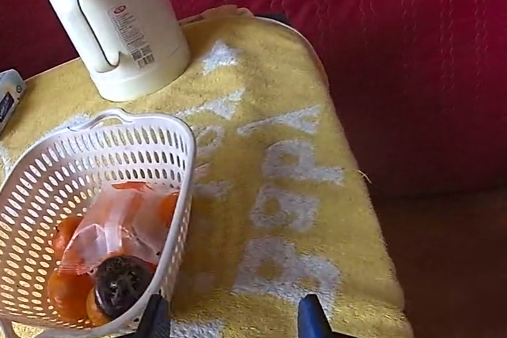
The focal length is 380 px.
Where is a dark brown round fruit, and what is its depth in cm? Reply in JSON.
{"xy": [121, 278], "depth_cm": 21.1}
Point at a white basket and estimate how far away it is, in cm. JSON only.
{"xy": [59, 176], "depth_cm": 30.7}
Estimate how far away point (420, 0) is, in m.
0.71
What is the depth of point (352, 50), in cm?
81.2
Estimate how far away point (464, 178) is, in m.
0.98
